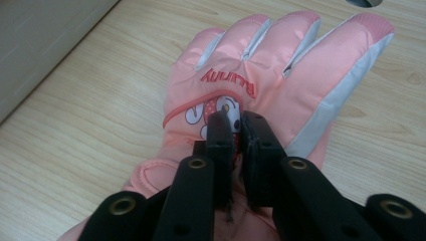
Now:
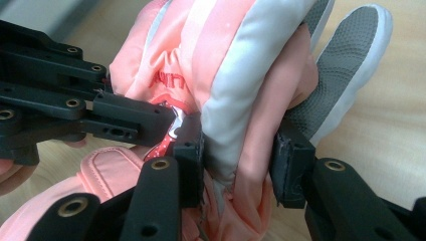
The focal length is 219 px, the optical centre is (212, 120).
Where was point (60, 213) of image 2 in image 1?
on the gripper
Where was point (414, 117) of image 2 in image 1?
[351, 123]
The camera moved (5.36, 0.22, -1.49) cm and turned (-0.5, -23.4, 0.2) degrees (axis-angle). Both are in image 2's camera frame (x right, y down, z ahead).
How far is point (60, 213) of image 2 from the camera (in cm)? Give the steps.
Match in image 1: it moves with the camera, so can't triangulate
Estimated depth ≈ 4.9 cm
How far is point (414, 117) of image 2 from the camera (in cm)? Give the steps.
Match in image 1: (351, 123)
Lens distortion: small
Without the rotation = (351, 123) rotated by (0.5, 23.4, -0.2) degrees = (534, 121)
Shift in x = 534 − 414 = 120 px
Pixels from centre = 534 − 212 = 322 px
Depth = (focal length × move right − pixels from centre × move ahead) / shift = (219 × 5.36 − 322 × (-1.49)) / 120 = (1173.84 − (-479.78)) / 120 = 1653.62 / 120 = 13.8 cm
